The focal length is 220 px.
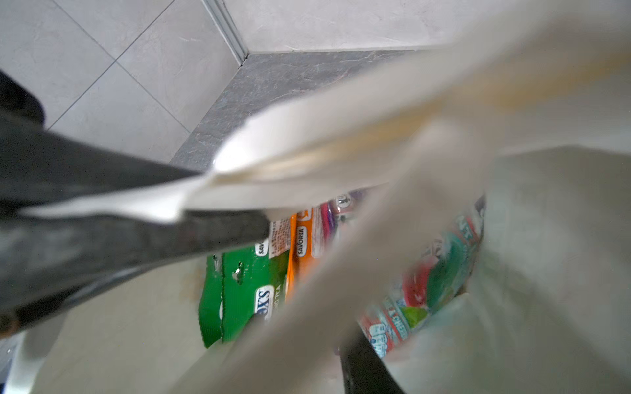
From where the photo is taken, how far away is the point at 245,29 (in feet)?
2.059

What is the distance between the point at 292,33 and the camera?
1.813 ft

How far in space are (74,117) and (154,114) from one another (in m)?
0.151

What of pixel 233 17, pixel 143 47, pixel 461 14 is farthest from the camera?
pixel 233 17

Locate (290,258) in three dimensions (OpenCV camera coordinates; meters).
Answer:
(-0.009, 0.045, 0.172)

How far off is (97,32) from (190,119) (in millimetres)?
238

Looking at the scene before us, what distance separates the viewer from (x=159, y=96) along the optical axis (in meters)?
0.567

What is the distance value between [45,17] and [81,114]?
15.4 cm

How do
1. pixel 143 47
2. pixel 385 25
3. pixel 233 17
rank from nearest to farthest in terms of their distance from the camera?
pixel 385 25 → pixel 143 47 → pixel 233 17

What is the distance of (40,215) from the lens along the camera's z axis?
0.111 ft

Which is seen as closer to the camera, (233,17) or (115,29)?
(115,29)

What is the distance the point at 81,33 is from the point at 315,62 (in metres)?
0.469

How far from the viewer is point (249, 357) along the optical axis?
0.075 metres

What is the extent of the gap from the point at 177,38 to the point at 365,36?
464mm

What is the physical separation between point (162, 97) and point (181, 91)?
5.4 cm

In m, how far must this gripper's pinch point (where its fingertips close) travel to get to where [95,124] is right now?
0.632

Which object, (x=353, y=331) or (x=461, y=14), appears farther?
(x=461, y=14)

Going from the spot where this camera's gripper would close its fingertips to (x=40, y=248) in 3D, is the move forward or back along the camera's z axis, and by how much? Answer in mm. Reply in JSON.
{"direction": "back", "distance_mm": 62}

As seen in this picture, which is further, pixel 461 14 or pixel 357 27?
pixel 357 27

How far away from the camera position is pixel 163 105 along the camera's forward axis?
0.579m

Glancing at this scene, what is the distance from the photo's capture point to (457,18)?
36.4 cm

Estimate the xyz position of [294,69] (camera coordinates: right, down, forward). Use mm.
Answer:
(-17, -283, 522)

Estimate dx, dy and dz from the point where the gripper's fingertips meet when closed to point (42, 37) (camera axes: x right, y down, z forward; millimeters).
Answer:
(-468, -322, 304)

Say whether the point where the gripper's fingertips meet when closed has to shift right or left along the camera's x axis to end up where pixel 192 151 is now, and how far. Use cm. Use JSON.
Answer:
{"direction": "left", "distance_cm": 26.4}

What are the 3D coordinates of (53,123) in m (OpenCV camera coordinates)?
(-0.495, -0.138, 0.438)

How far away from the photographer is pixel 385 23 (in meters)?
0.426

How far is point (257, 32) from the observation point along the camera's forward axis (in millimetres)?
615
